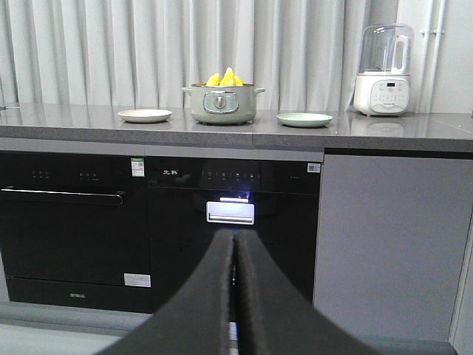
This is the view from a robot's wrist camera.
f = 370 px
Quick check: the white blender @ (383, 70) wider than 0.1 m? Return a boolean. True
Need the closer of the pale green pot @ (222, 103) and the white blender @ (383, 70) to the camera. pale green pot
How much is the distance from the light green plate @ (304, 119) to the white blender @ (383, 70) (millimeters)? 448
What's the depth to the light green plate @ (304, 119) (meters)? 1.356
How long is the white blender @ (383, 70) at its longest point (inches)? 14.4
